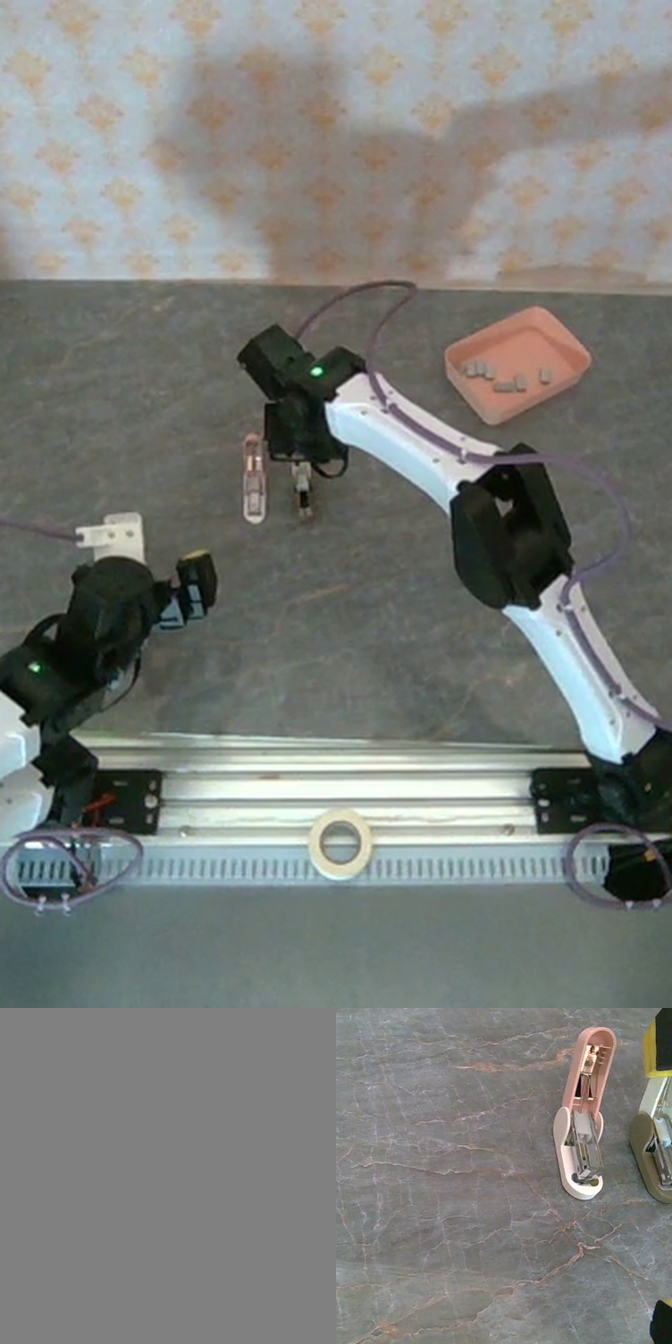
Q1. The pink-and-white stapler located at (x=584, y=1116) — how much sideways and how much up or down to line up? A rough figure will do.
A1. right 7 centimeters and up 1 centimeter

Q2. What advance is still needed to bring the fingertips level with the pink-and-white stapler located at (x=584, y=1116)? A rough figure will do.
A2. about 18 centimeters

